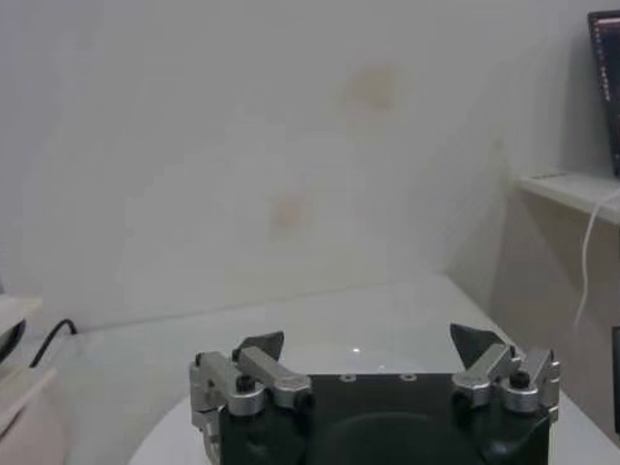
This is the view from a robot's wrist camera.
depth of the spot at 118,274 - 66.7 cm.
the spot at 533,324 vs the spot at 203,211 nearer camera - The spot at 203,211.
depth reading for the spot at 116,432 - 46.3 cm.
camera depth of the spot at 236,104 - 60.8 cm.
